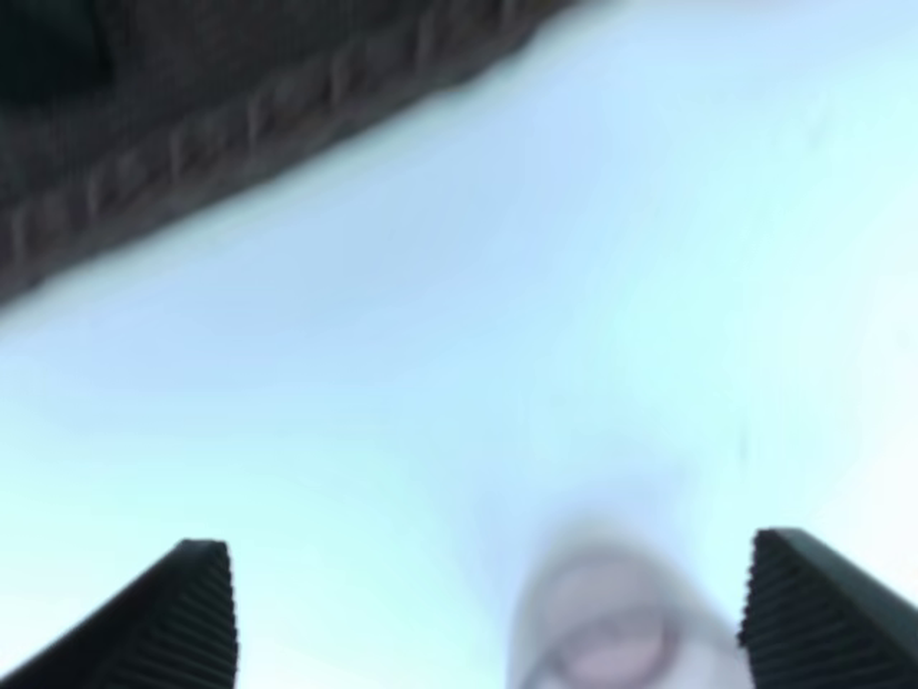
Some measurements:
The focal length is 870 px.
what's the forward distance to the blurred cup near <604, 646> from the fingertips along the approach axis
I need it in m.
0.12
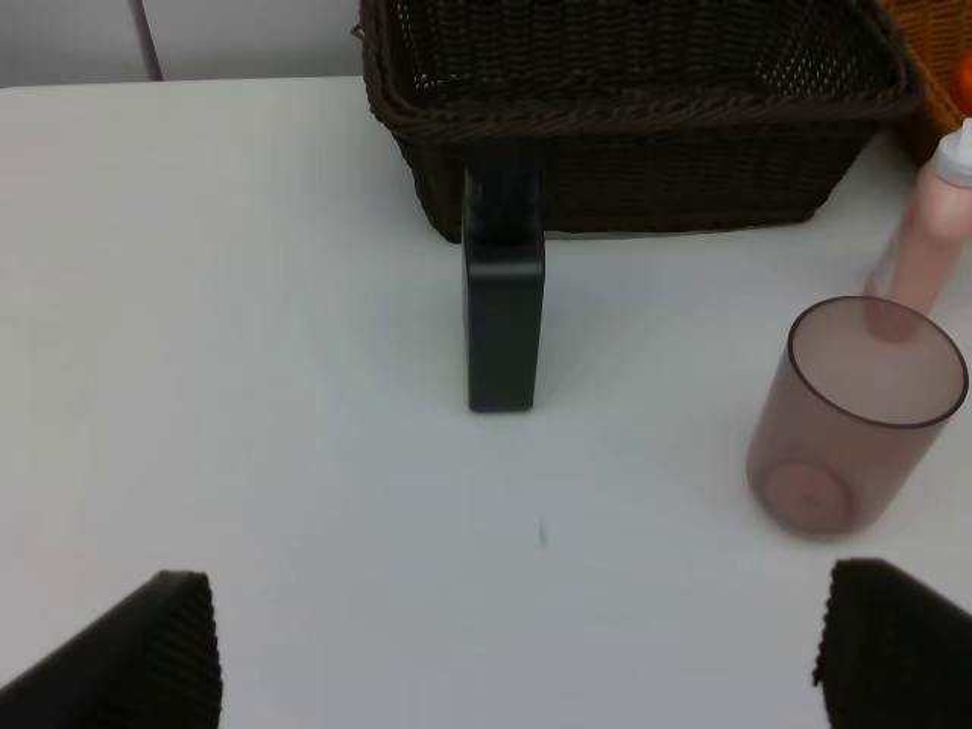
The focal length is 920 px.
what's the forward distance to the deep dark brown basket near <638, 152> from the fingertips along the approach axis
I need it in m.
0.39
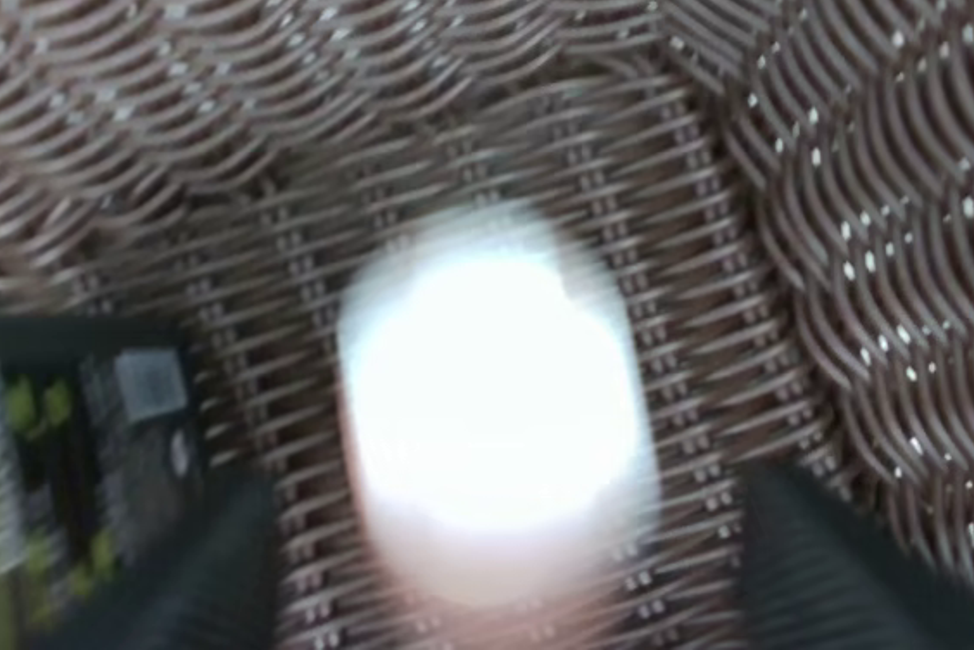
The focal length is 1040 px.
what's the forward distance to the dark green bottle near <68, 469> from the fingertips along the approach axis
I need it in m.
0.02
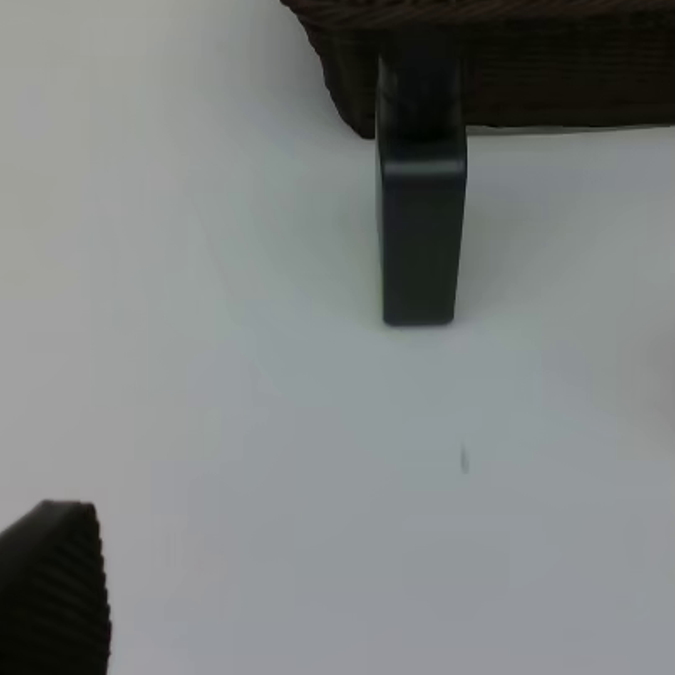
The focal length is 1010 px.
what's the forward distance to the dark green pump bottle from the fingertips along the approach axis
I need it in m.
0.28
